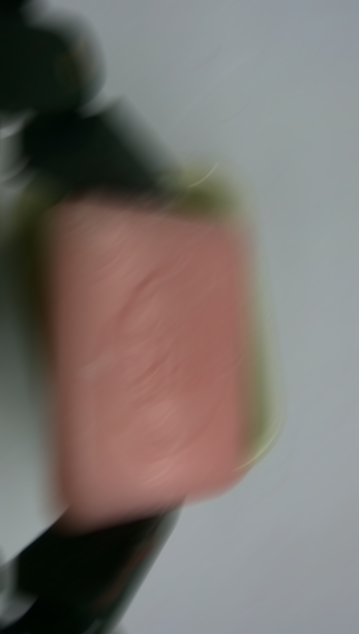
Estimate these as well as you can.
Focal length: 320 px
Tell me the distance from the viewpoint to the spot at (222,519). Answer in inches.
6.6in
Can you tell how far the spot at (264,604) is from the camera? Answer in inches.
7.1in
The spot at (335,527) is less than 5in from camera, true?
no
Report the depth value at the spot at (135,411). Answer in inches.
2.9in
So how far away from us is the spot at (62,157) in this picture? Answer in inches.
2.5in
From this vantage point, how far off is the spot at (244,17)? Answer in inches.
6.1in
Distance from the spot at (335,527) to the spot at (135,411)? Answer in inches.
7.8in
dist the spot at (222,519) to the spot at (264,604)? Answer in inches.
2.5in
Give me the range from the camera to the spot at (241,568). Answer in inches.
6.8in
